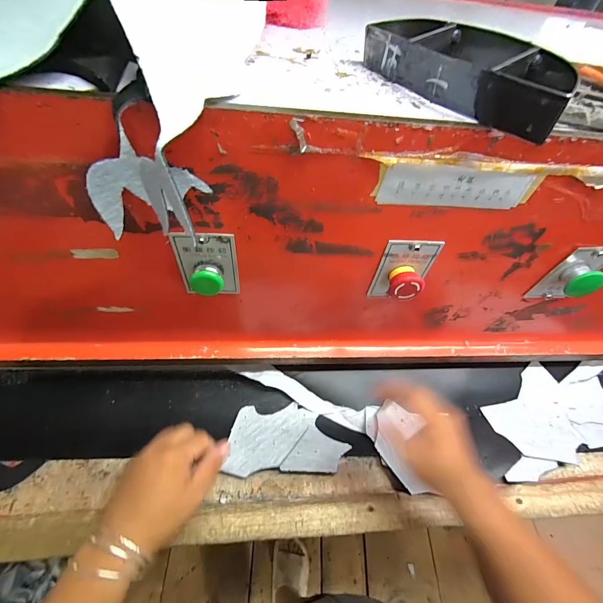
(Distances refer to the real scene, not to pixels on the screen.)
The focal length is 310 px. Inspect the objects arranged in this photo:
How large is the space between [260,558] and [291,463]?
0.903 metres

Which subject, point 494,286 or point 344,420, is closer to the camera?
point 494,286

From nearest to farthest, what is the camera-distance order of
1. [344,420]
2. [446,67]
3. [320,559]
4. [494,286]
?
[446,67], [494,286], [344,420], [320,559]

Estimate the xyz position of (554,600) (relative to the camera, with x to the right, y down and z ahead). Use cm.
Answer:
(21.9, 25.9, 26.5)

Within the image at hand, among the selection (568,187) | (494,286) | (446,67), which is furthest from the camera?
(494,286)

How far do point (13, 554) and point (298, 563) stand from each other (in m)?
0.957

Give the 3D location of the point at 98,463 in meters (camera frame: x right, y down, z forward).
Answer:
(-0.274, 0.220, 0.414)

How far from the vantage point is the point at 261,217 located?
27.9cm

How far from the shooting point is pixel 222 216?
274mm

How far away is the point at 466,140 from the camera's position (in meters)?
0.230

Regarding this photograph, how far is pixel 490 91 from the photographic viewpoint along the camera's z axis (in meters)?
0.213

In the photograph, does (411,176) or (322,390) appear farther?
(322,390)

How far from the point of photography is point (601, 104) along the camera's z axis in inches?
9.35

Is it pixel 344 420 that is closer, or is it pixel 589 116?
pixel 589 116

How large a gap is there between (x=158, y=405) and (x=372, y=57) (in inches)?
20.50

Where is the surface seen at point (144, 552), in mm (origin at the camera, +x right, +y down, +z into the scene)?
(-136, 218, 265)

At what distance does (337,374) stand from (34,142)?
0.446 meters

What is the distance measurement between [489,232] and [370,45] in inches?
8.18

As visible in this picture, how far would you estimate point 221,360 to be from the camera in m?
0.451

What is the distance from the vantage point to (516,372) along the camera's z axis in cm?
54.2

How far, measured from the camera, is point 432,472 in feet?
0.963

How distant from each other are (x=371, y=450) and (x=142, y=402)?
358 millimetres

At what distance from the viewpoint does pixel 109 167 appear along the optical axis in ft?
0.714
